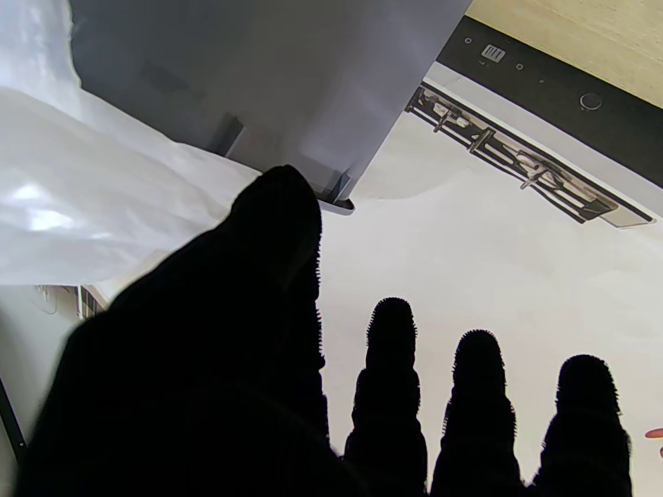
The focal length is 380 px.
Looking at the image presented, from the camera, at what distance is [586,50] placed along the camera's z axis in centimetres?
38.4

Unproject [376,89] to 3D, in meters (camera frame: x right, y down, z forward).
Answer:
(0.025, -0.089, 0.211)

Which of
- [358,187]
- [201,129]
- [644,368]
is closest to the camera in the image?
[201,129]

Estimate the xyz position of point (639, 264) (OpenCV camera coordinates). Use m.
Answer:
(0.337, 0.017, 0.395)

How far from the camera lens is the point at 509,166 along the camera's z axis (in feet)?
1.513

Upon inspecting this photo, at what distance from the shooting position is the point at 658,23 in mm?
285

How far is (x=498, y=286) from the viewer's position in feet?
1.441

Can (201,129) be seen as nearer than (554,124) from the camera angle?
Yes

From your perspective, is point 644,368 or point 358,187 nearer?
point 644,368

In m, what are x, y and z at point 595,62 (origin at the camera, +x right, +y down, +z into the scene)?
(0.285, -0.200, 0.392)

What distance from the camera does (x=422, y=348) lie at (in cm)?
45.2

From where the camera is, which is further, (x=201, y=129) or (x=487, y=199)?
(x=487, y=199)

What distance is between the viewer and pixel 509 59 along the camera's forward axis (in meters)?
0.481

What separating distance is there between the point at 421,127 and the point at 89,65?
45.9cm

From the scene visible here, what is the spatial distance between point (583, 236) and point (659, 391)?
0.176m

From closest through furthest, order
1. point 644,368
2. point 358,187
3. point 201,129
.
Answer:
point 201,129, point 644,368, point 358,187

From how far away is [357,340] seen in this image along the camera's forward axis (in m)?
0.473

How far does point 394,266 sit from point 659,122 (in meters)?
0.337

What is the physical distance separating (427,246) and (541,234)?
0.133 meters

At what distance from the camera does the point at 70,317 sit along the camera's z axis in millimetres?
722

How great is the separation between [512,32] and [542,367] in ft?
1.324

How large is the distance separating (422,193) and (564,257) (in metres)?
0.184

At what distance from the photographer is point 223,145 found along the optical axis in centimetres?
15.9
